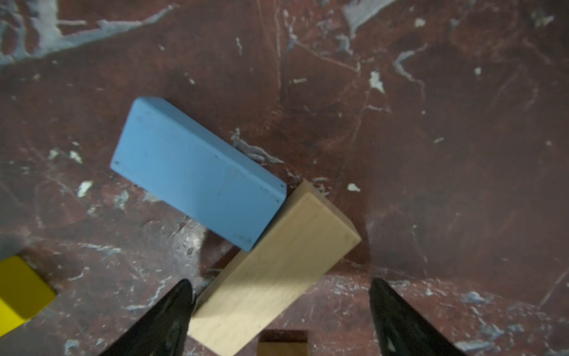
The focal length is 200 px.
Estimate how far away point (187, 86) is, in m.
0.079
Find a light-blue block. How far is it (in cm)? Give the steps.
Position in the image: (170, 156)
Edge pixels: (124, 126), (273, 217)
Size in the image = √((273 - 124)² + (217 - 126)²) = 175 px
Real size ≈ 6.0 cm
Depth = focal length · real size / size in the image = 200 · 6.0 / 175 = 6.9 cm
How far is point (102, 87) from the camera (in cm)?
8.0
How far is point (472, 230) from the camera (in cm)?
9.2
